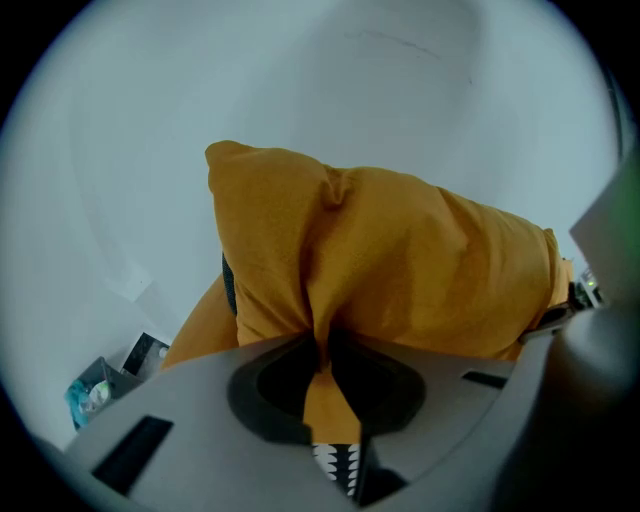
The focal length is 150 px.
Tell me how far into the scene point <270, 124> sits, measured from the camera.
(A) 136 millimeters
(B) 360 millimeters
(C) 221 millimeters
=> C
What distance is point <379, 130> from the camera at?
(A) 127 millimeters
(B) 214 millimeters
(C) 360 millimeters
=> B
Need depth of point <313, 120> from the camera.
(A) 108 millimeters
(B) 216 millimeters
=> B
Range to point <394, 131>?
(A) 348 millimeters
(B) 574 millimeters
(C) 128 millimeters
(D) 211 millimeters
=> D
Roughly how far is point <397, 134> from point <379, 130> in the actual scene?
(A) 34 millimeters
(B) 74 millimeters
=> A
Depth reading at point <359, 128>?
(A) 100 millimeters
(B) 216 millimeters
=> B
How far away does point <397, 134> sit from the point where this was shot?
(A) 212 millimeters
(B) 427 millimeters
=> A
